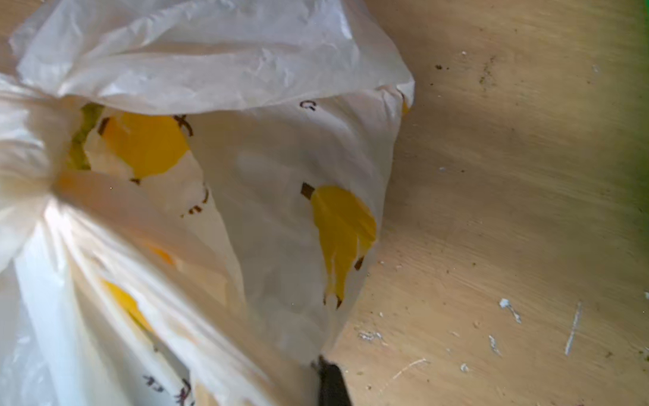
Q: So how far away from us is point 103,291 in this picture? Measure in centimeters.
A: Close to 9.0 centimeters.
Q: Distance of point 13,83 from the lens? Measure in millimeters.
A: 87 millimeters.
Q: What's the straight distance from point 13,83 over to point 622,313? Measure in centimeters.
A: About 32.4 centimeters, straight-line.
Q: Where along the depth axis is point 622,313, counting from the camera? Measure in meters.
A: Approximately 0.265 meters.
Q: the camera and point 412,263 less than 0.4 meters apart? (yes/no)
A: yes
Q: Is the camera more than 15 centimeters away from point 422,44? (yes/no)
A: yes
